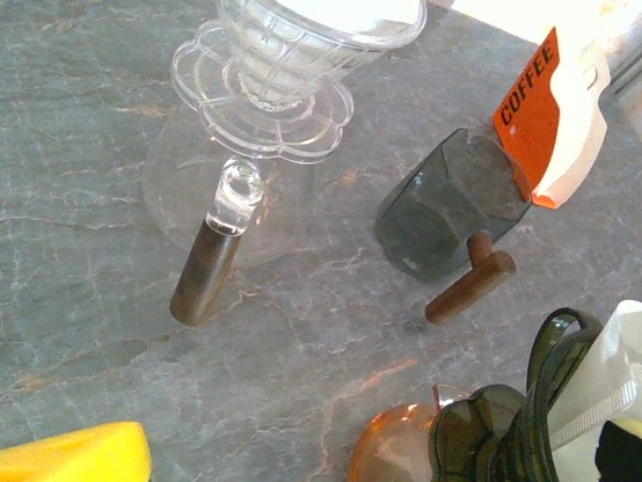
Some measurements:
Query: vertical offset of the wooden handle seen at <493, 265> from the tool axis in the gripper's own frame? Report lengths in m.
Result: You'd move 0.052 metres down.
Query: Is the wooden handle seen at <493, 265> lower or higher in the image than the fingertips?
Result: In the image, the wooden handle seen at <493, 265> appears higher than the fingertips.
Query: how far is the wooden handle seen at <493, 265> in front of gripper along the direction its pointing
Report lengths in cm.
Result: Something like 20.3 centimetres.
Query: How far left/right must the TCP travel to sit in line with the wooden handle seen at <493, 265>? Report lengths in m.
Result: About 0.079 metres right.
